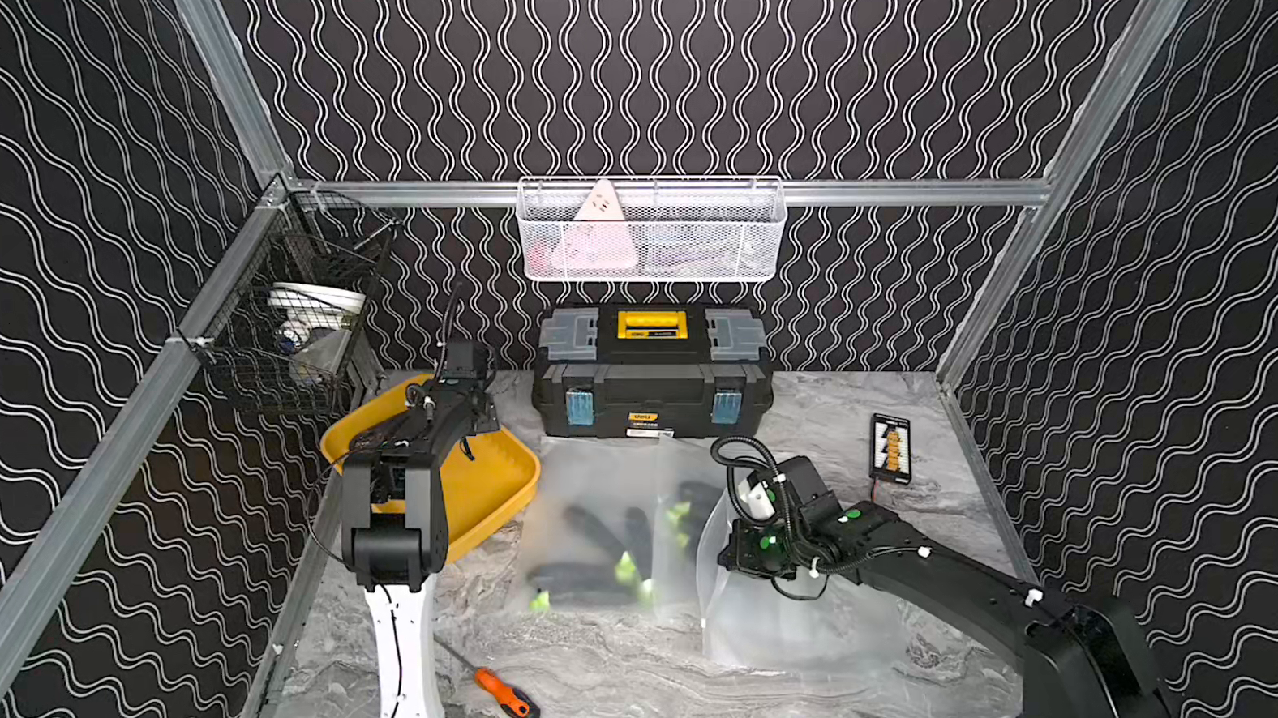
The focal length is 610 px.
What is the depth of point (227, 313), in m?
0.764
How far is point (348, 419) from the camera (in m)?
1.065
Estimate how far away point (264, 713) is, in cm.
85.1
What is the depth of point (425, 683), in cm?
65.4
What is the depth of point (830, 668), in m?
0.872
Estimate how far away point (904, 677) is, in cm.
86.2
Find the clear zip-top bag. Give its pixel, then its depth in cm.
(586, 545), 97.5 cm
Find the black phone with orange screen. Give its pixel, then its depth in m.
(889, 435), 1.111 m
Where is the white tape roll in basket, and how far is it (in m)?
(302, 306), 0.807 m
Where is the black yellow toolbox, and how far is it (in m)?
(632, 373), 0.999 m
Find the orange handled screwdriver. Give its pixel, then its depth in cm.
(512, 701), 80.8 cm
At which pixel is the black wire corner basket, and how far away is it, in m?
(287, 312), 0.904 m
